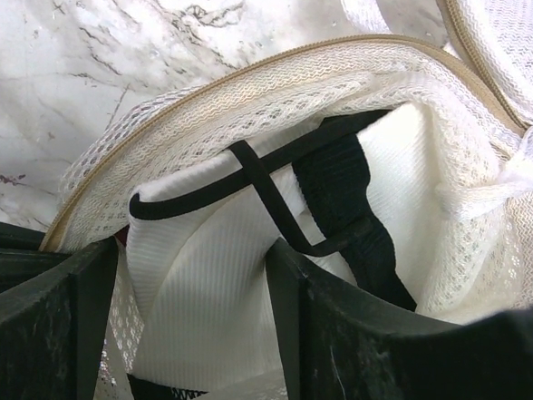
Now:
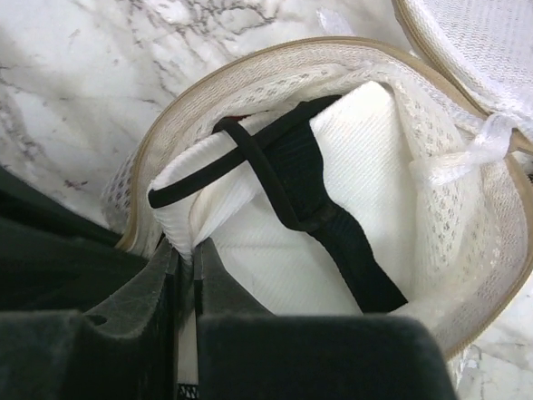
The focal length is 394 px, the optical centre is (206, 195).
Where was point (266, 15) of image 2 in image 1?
out of view
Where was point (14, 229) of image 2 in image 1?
out of view
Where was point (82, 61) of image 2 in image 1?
out of view
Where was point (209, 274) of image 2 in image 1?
on the gripper
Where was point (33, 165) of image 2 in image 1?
out of view
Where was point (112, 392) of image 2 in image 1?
on the gripper
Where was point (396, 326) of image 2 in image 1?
on the gripper
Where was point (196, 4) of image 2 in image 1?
out of view
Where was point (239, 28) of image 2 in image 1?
out of view
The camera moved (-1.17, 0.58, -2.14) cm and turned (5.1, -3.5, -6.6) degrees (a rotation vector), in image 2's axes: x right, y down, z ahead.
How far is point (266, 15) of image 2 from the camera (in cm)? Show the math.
In image 1: out of view, so can't triangulate
Depth: about 21.8 cm
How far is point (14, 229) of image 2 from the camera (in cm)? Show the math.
In image 1: out of view, so can't triangulate
Depth: about 11.4 cm
